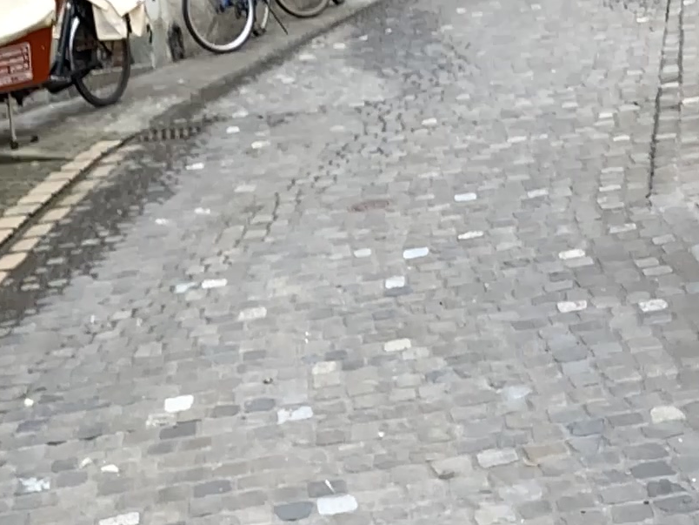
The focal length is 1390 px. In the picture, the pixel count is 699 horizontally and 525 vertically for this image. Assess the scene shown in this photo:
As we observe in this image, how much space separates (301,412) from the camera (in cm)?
392

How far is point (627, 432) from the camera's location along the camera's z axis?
349 cm

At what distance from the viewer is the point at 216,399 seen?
410 cm

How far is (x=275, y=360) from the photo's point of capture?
14.2 feet

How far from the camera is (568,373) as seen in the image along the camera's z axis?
3.90 meters

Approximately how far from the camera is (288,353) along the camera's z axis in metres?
4.38

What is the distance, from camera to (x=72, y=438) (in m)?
3.99
